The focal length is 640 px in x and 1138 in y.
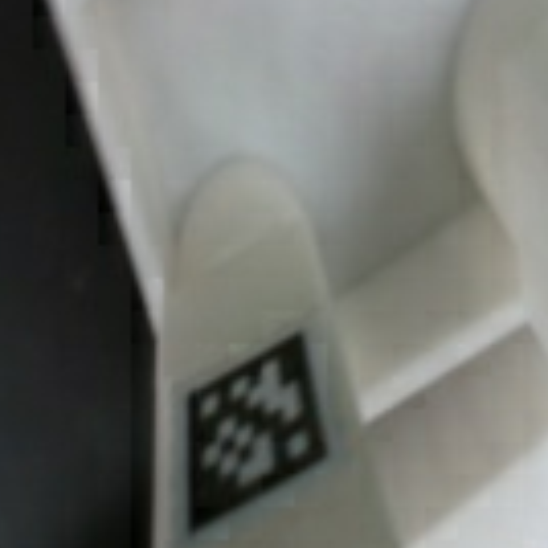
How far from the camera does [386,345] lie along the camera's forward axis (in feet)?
0.478

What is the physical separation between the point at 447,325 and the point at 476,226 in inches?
0.79

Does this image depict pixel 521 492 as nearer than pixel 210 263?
No

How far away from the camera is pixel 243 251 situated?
0.123 m

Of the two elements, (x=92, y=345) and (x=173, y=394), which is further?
(x=92, y=345)

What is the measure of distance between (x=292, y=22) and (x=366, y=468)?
7.3cm

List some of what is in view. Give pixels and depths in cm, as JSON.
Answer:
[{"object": "tagged post", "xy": [263, 427], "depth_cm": 9.4}]

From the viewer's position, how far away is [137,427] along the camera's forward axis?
0.537 ft

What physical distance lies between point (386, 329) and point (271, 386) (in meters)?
0.056

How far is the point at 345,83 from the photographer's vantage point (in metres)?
0.145

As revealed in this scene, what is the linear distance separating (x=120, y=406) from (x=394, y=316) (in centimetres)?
6.9

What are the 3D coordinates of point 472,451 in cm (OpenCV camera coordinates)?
(4.5, 2.3, 15.0)

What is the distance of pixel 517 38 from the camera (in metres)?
0.127

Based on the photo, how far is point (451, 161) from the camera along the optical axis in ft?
0.503

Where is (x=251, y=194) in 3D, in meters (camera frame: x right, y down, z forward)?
(-0.005, -0.010, 0.138)

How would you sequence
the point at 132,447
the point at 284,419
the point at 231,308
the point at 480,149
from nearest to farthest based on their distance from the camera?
the point at 284,419
the point at 231,308
the point at 480,149
the point at 132,447

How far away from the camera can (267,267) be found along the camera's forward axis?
117mm

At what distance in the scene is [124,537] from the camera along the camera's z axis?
0.563 ft
